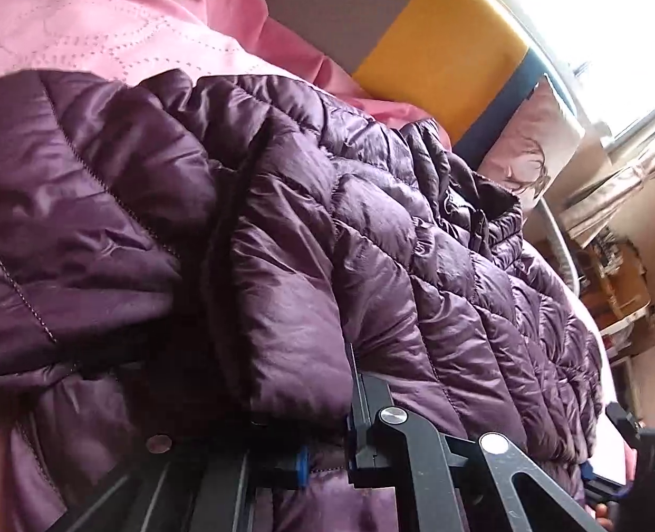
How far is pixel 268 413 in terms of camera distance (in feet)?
0.232

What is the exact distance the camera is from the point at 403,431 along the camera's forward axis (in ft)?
0.232

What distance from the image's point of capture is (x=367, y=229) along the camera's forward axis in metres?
0.133

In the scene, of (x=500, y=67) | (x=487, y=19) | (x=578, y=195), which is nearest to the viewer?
(x=487, y=19)

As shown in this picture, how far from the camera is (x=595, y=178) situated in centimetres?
125.5

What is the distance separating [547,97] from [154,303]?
1.068 metres

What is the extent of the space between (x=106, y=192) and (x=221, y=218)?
45 mm

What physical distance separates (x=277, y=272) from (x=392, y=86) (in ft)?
2.803

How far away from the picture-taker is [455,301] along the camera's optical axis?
154 mm

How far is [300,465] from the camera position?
2.59 inches

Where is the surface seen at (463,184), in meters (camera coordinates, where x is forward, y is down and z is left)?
(0.314, -0.086, -0.142)

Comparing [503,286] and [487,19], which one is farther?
[487,19]

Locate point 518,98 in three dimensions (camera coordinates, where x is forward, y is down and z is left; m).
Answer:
(0.768, -0.513, -0.578)

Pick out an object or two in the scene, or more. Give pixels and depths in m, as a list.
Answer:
- headboard [432,54]: 0.708 m

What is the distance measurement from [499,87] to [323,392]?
3.395 ft

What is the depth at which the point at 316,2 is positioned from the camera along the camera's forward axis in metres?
0.603

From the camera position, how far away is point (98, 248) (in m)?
0.082

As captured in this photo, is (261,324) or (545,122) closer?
(261,324)
